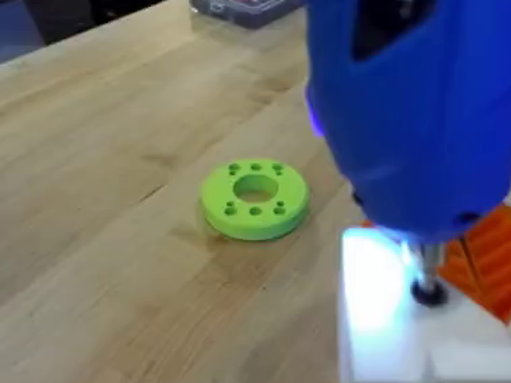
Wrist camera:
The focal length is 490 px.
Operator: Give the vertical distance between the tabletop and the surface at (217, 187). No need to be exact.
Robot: around 19 mm
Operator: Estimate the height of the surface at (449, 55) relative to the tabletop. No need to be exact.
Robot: around 258 mm
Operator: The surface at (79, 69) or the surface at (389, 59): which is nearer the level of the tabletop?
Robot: the surface at (79, 69)
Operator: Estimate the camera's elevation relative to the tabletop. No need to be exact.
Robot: around 285 mm
